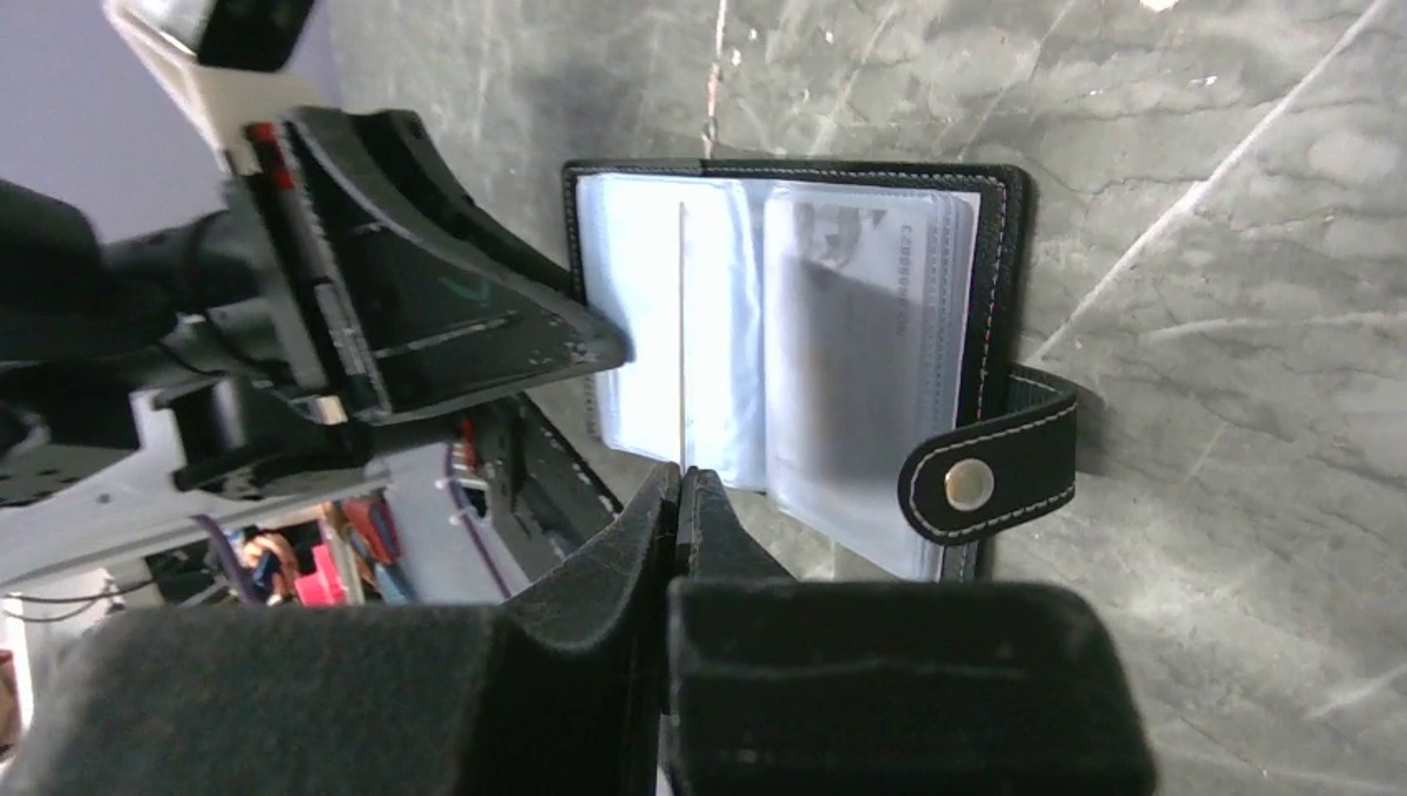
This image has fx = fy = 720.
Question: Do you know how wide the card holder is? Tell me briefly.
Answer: Roughly 3.9 in.

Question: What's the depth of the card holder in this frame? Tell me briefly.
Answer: The card holder sits about 7.3 in away.

